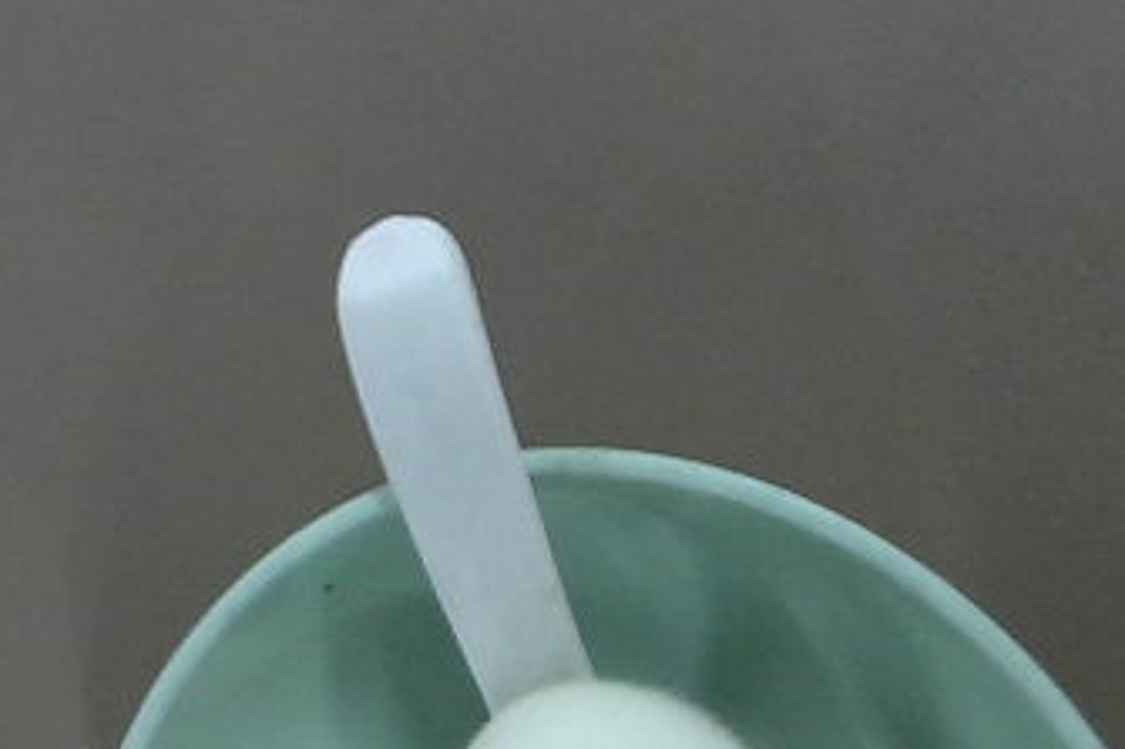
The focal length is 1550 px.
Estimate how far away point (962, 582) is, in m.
0.227
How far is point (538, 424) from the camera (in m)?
0.249
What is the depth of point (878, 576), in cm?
19.3
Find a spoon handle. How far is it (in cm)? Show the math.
Pixel: (408, 307)
Edges: (391, 480), (516, 441)
Size in pixels = √((516 - 391)² + (480 - 441)²) = 131 px
Actual size ≈ 1.6 cm
Distance = focal length × actual size / size in pixels = 1550 × 1.6 / 131 = 18.9 cm
